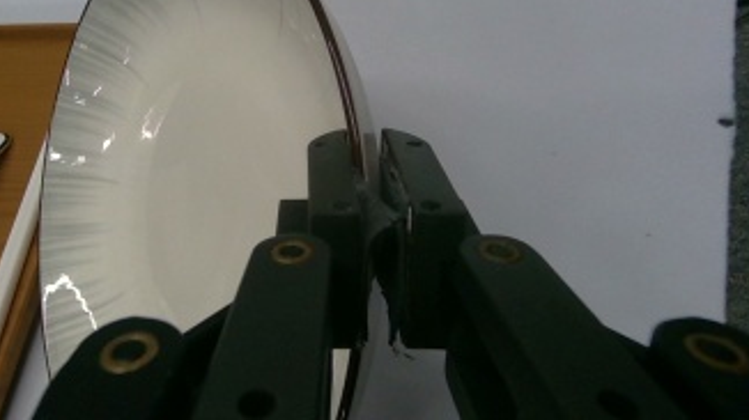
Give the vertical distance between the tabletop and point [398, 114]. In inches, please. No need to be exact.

0 in.

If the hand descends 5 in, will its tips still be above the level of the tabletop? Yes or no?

No.

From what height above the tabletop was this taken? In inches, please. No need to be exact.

6 in.

